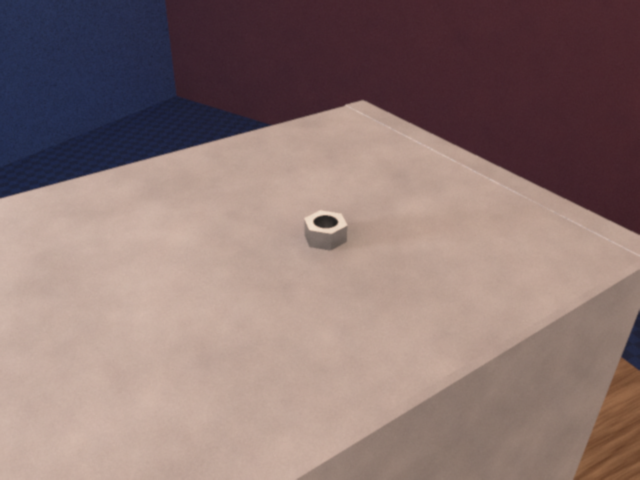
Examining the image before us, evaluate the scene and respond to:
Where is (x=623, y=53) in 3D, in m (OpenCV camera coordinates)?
(1.147, -0.705, 2.358)

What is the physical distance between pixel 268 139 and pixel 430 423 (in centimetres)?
23.2

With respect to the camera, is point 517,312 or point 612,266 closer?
point 517,312

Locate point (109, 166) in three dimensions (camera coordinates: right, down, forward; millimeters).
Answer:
(-1052, -367, 3117)

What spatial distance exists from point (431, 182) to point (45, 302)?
21.6 centimetres

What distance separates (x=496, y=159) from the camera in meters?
2.860

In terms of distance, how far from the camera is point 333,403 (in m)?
0.226

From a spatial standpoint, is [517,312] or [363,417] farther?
[517,312]

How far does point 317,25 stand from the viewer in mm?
3084

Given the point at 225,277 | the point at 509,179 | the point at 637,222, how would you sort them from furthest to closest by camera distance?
the point at 637,222, the point at 509,179, the point at 225,277

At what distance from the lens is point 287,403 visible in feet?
0.740

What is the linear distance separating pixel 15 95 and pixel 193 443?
326.4 cm

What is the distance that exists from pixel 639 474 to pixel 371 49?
247.3 centimetres

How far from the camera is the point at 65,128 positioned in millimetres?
3331

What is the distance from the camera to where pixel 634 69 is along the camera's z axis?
2362 millimetres

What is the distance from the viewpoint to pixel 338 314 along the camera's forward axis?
0.267m

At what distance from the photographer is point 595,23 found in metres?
2.366
